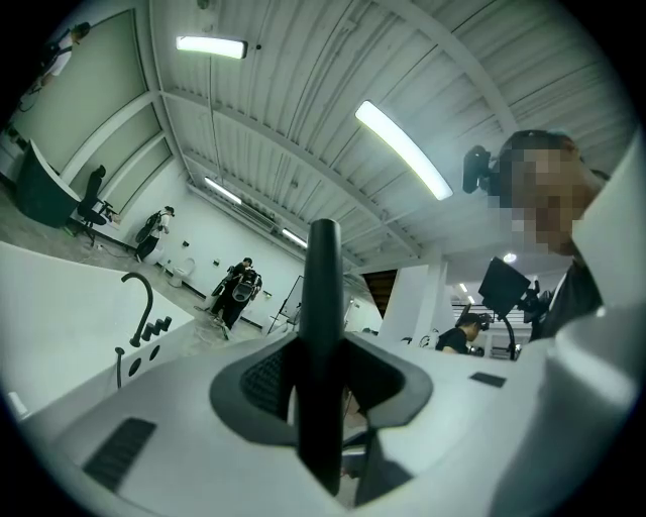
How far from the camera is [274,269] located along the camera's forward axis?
4.507 meters

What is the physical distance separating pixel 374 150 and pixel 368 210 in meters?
0.824

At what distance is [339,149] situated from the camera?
1.637 metres

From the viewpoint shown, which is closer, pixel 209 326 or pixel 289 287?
pixel 209 326

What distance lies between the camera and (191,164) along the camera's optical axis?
2.915 m

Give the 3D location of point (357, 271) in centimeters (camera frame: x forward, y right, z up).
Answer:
(399.8, 97.2, -35.1)

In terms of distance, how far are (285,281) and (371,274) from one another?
256.9 centimetres

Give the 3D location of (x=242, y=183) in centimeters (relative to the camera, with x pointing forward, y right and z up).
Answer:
(302.7, -178.3, 169.8)

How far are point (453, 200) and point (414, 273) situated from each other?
1571 mm

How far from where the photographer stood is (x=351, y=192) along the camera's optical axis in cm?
201.0

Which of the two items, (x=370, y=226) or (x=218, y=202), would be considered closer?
(x=370, y=226)

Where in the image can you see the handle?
(323, 302)

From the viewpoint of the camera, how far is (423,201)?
5.619ft

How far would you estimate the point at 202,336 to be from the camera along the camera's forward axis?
1829 mm

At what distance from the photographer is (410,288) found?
2555mm

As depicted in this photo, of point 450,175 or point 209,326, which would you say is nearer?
point 450,175

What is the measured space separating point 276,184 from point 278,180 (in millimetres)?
160

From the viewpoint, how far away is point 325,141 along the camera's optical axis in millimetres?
1608
